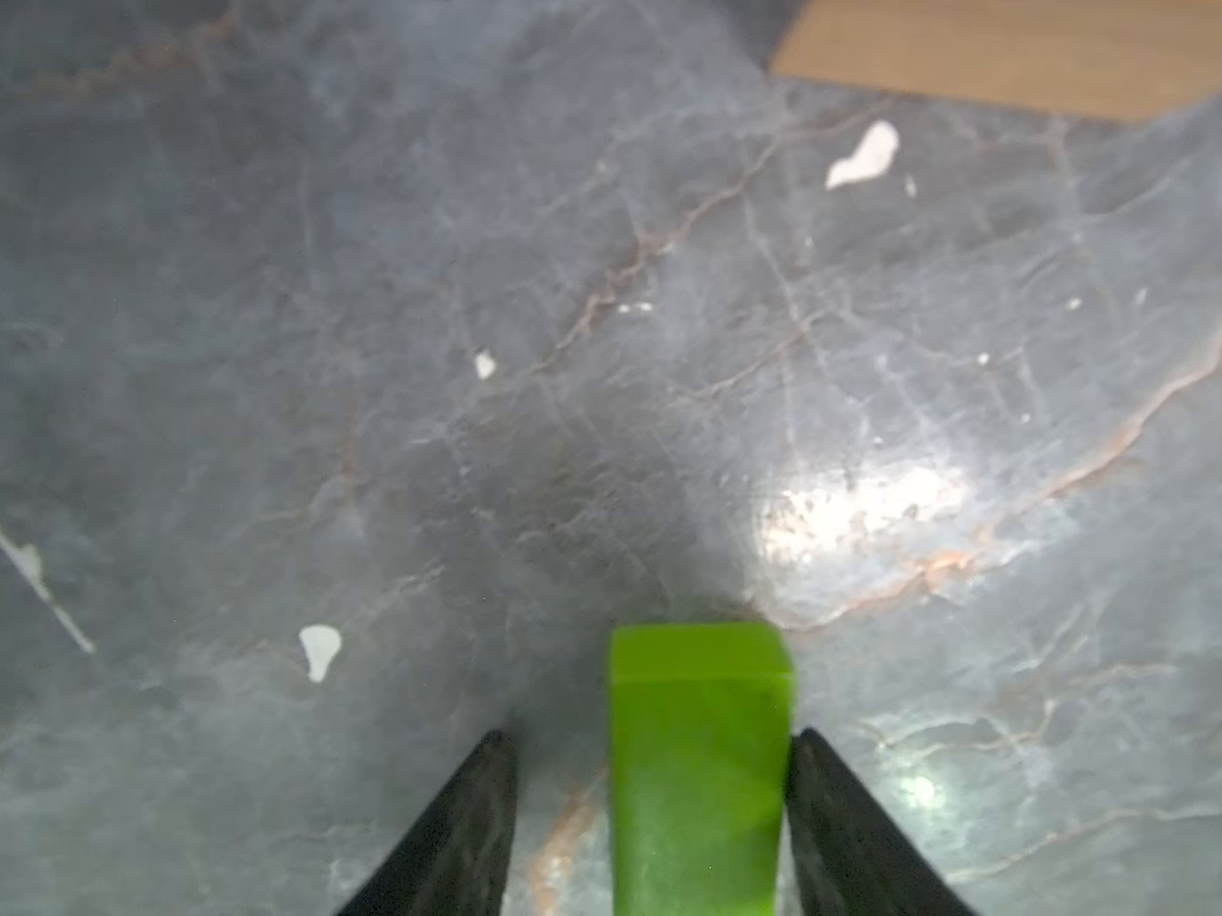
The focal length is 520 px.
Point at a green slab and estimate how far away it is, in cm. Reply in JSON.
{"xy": [701, 680], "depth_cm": 8.0}
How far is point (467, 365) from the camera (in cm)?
8.0
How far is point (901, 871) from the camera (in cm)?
6.1
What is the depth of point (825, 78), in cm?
7.2
